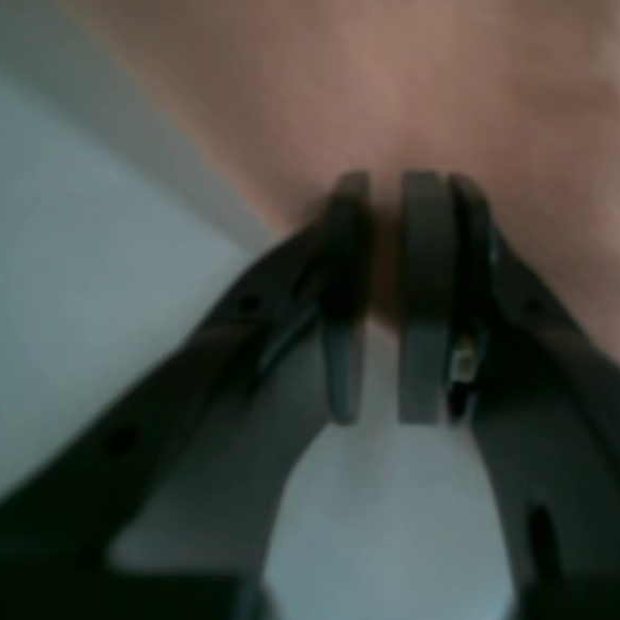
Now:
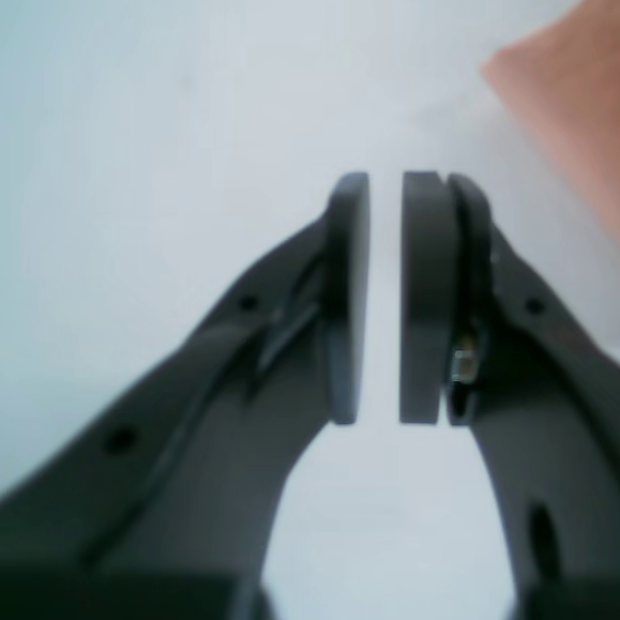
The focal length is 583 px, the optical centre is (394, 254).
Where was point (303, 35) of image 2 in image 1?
out of view
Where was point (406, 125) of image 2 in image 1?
out of view
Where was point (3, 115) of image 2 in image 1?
out of view
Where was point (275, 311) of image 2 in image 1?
on the gripper
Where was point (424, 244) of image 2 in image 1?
on the gripper
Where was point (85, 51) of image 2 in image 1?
out of view
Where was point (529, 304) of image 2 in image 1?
on the gripper
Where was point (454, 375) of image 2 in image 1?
on the gripper
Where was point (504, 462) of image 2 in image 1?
on the gripper
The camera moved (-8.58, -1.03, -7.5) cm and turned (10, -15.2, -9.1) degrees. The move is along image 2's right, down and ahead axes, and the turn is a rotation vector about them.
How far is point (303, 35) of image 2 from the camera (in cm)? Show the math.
In image 1: out of view, so can't triangulate
Estimated depth ≈ 23.6 cm
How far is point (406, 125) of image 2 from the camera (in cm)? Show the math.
In image 1: out of view, so can't triangulate
Estimated depth ≈ 22.1 cm
